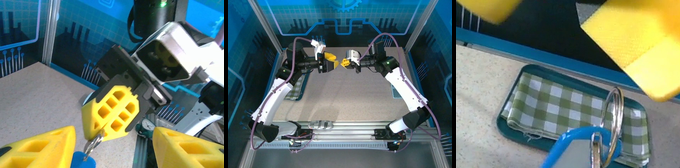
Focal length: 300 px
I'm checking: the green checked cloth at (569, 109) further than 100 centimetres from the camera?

no

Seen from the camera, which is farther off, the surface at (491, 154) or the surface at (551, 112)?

the surface at (551, 112)

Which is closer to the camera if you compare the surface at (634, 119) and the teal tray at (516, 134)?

the teal tray at (516, 134)

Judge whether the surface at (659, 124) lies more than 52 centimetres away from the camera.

yes

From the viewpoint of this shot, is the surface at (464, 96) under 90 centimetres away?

yes

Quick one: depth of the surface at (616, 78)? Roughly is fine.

~82 centimetres

